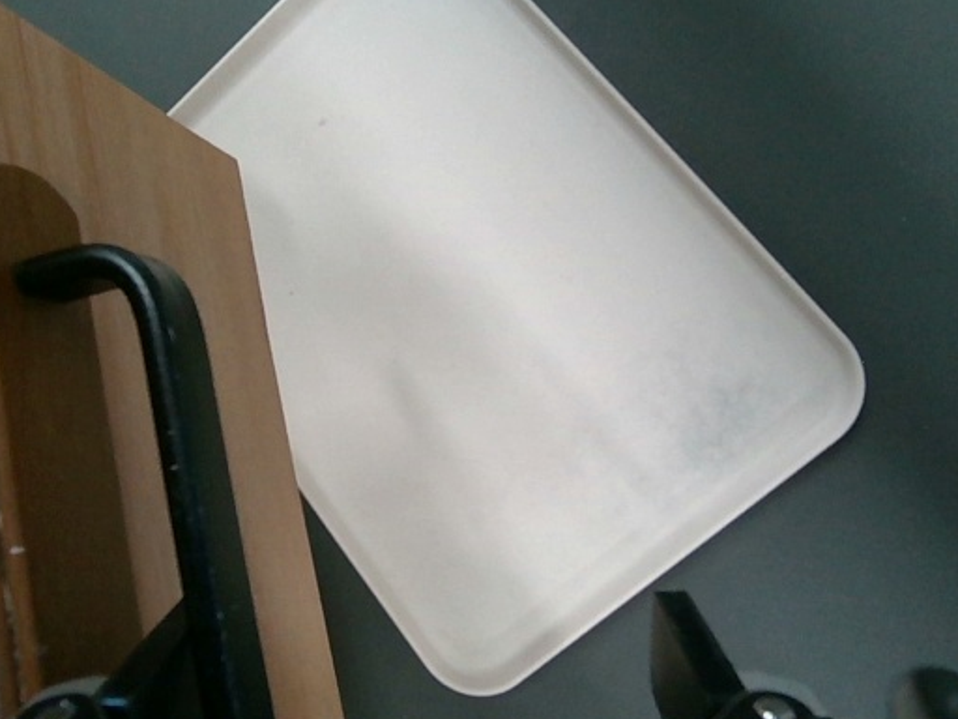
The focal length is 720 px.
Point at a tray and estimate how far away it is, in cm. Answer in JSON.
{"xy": [549, 366], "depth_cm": 38.6}
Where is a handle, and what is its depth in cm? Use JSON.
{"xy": [229, 660], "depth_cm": 12.1}
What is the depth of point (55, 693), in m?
0.110
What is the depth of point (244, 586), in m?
0.130
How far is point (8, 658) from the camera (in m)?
0.122
